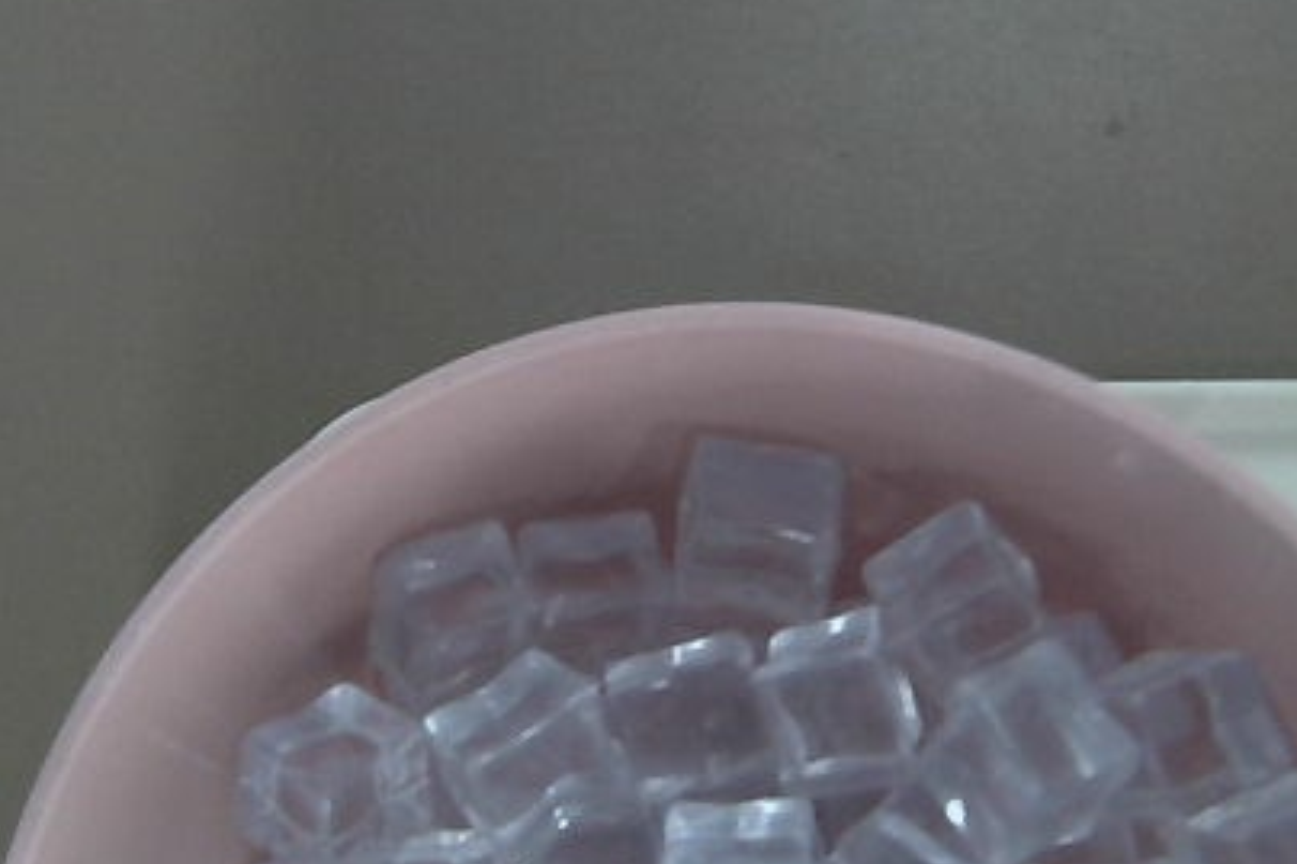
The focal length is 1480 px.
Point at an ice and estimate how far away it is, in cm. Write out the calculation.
Position in the image: (335, 775)
Endpoints: (242, 769), (428, 769)
Apparent size = 428 - 242 = 186 px
Actual size ~ 3.0 cm
Depth = focal length * actual size / apparent size = 1480 * 3.0 / 186 = 23.9 cm
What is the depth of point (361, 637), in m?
0.247
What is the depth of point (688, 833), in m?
0.229
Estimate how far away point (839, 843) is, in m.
0.227
